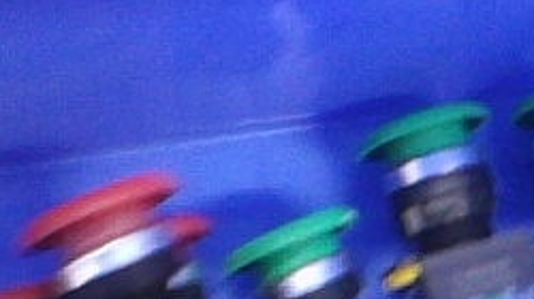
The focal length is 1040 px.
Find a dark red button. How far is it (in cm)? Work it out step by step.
Position in the image: (116, 210)
Opposite edges: (25, 249), (178, 184)
Size in the image = sqrt((178 - 25)^2 + (249 - 184)^2) = 166 px
True size ≈ 3.7 cm
Depth = focal length * true size / size in the image = 1040 * 3.7 / 166 = 23.2 cm
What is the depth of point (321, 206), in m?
0.303
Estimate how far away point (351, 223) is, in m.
0.273
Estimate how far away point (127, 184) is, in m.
0.230
